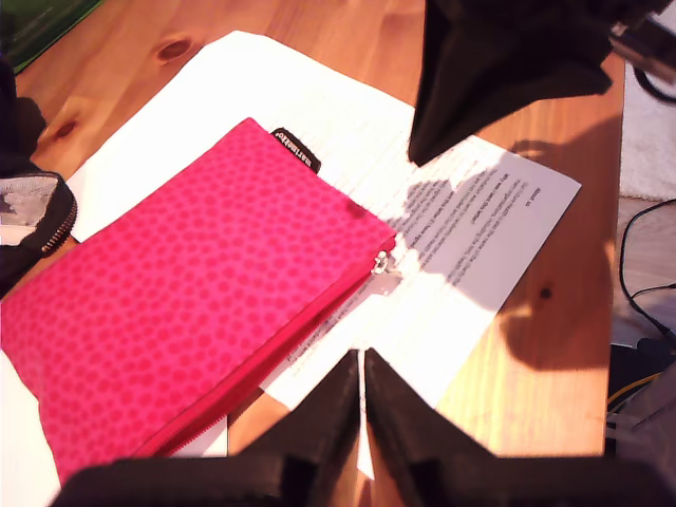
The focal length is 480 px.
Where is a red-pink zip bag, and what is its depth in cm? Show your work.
Pixel: (139, 338)
Edge pixels: (40, 413), (337, 191)
Apparent span = sqrt((337 - 40)^2 + (413 - 191)^2) = 371 px
Physical span: about 19.1 cm
Distance from the camera = focal length * physical span / apparent span = 480 * 19.1 / 371 = 24.7 cm
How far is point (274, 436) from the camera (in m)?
0.086
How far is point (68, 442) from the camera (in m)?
0.226
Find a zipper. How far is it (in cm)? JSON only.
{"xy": [224, 398], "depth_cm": 23.3}
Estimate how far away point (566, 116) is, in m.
0.317
